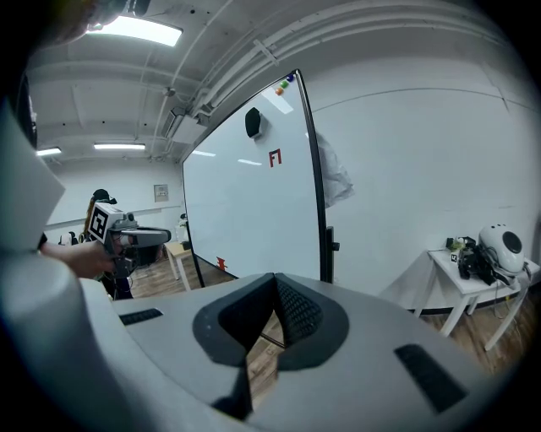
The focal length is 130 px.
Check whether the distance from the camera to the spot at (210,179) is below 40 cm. no
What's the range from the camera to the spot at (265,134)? 43.9 cm
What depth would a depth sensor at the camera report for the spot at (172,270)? 233.2 cm
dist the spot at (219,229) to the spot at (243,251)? 22.3 cm
